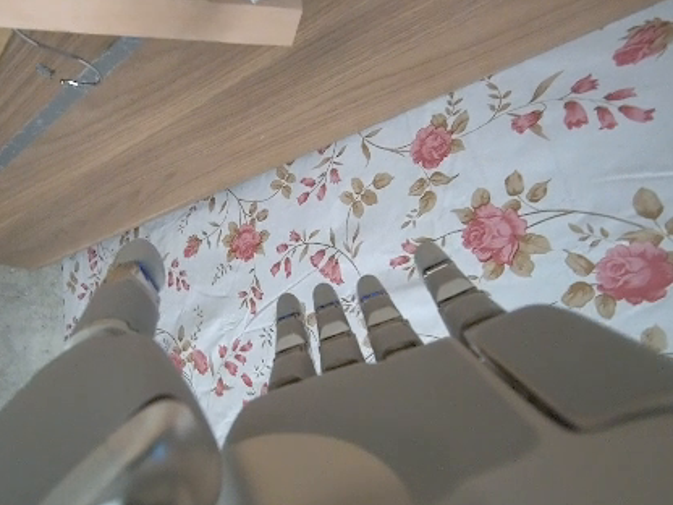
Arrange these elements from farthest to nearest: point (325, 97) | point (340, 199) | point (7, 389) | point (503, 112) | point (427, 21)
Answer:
point (7, 389)
point (340, 199)
point (503, 112)
point (325, 97)
point (427, 21)

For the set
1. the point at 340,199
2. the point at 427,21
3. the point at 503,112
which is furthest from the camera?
the point at 340,199

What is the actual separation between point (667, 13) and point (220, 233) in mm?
516

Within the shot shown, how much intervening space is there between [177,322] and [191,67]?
0.41 meters

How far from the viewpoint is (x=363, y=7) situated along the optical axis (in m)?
0.27

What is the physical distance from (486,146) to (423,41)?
0.17m

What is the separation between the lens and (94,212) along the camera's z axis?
0.50 metres

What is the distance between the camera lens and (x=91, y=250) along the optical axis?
69.6 centimetres

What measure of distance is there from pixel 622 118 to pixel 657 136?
43 millimetres

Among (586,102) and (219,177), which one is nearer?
(586,102)

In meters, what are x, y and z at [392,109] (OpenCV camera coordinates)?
(0.048, -0.123, 0.364)

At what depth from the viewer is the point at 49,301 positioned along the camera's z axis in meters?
0.71

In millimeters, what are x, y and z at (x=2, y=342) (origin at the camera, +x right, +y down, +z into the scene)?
(-755, 185, 674)

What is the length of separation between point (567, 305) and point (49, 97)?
530mm

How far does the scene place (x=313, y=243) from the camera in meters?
0.52

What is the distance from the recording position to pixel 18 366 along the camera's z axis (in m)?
0.69

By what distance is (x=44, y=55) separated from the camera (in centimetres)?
26.0

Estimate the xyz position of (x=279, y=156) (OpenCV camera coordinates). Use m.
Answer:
(-0.069, -0.101, 0.414)

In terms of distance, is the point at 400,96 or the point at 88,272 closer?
the point at 400,96

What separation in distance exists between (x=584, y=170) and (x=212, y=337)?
500 mm

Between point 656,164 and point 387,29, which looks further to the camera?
point 656,164

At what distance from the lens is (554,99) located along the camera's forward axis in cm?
37.6

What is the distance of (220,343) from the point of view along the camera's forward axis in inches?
20.76
